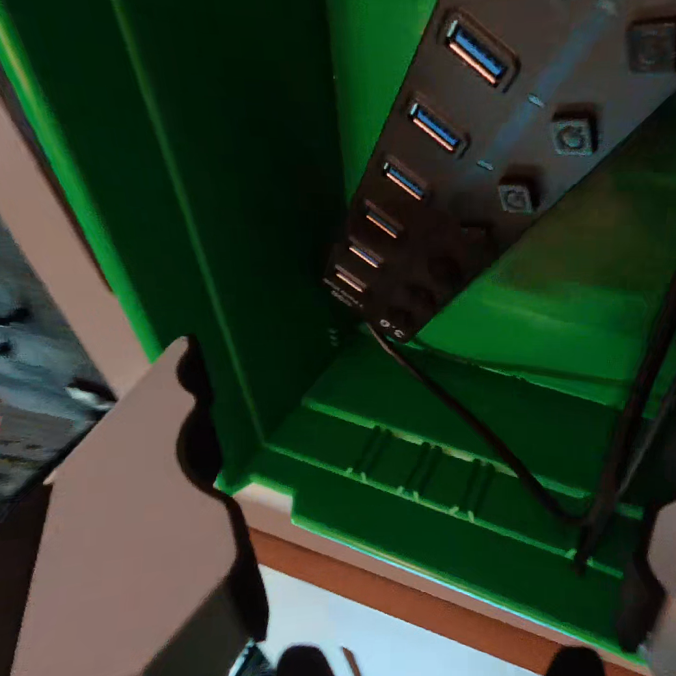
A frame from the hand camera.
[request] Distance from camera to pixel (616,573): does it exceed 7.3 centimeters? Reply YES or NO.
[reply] YES
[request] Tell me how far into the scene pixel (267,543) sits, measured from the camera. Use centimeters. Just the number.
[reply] 52.5
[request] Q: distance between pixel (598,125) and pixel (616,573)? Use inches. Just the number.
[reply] 5.9
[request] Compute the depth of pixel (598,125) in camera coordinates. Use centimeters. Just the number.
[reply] 10.9
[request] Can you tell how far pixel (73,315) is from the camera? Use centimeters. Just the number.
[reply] 41.9
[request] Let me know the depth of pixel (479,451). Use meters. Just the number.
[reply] 0.212
